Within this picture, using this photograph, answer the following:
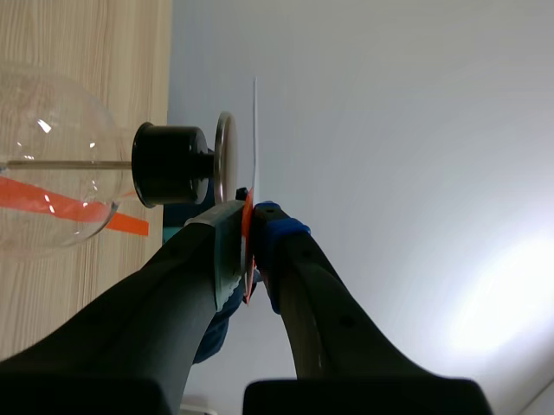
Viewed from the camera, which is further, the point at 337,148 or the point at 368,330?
the point at 337,148

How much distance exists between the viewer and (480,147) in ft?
3.348

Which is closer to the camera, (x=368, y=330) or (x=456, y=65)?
(x=368, y=330)

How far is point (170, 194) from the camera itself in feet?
0.485

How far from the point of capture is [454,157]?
103.7cm

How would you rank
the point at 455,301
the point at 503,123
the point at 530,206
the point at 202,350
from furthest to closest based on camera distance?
the point at 455,301 > the point at 530,206 > the point at 503,123 > the point at 202,350

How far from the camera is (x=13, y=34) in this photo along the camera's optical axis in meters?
0.229

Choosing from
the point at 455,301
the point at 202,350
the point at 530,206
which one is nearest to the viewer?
the point at 202,350

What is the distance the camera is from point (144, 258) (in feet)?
1.503

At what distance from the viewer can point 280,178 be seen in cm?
107.2

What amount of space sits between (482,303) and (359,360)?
1636 mm

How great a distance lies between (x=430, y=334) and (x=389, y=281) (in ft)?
1.450

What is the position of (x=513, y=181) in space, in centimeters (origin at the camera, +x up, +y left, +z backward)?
(7.9, -74.8, -108.0)

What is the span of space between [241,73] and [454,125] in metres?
0.630

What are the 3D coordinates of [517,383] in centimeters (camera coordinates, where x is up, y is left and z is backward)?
(-96.4, -127.2, -180.5)

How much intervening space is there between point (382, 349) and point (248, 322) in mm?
1518

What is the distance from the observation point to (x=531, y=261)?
127.4 centimetres

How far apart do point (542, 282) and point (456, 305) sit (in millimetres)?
337

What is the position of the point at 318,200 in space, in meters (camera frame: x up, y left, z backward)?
(0.018, -0.118, -1.118)

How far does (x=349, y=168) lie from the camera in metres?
1.054

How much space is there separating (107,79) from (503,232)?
4.282 ft

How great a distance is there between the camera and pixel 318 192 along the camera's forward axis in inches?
43.41

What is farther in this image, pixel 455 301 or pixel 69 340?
pixel 455 301
